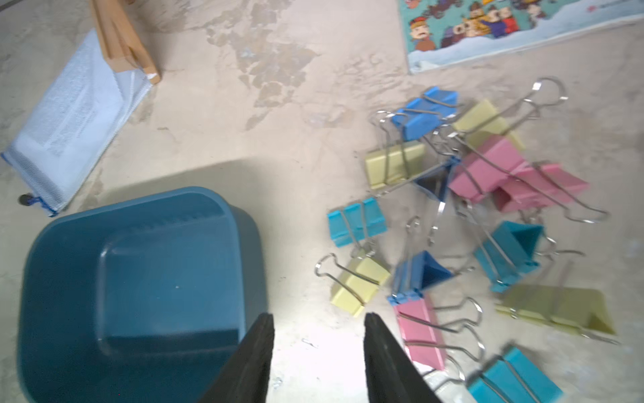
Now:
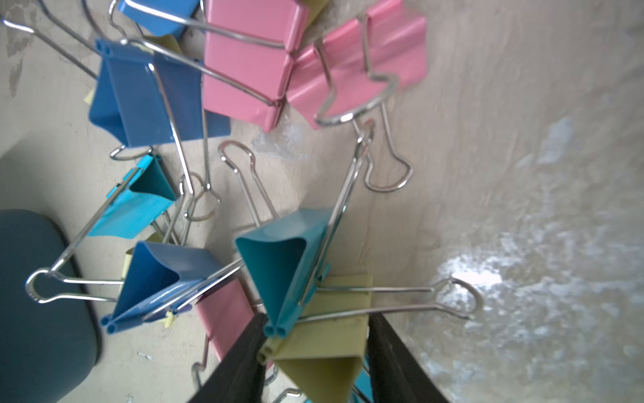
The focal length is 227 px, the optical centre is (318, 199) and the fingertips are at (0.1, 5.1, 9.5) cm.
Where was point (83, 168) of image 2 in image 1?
[298, 191]
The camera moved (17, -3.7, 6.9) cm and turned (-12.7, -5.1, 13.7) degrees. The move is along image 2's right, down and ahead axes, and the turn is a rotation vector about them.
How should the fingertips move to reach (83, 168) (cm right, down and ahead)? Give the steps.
Match in image 1: (298, 191)
Lens distortion: small
Corrected for the turn = (298, 191) rotated by (12.7, 5.1, -13.7) degrees = (310, 143)
Disparity in x = 310 - 83 = 227 px
Pixels from centre = 310 - 318 = -8 px
Depth = (focal length · move right - pixels from centre · move ahead) / disparity = (227 · 17 - (-8) · 6.9) / 227 = (3859 - (-55.2)) / 227 = 3914.2 / 227 = 17.2 cm
Right of the camera ≈ -17.9 cm
Down from the camera ≈ -2.2 cm
Offset = (right, down, depth) - fingertips = (-17.9, -2.2, 17.2) - (0.1, 5.1, 9.5) = (-18.0, -7.3, 7.7) cm
Is that point where the fingertips would close? no
